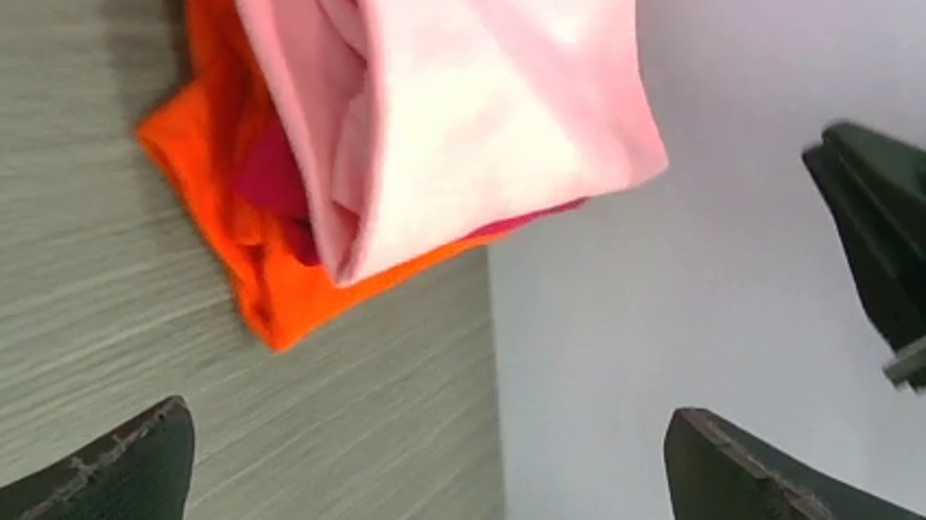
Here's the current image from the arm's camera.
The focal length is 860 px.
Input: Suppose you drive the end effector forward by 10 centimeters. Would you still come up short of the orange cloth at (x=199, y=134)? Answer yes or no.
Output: yes
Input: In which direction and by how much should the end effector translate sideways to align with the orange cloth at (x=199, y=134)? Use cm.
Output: left 7.5 centimeters
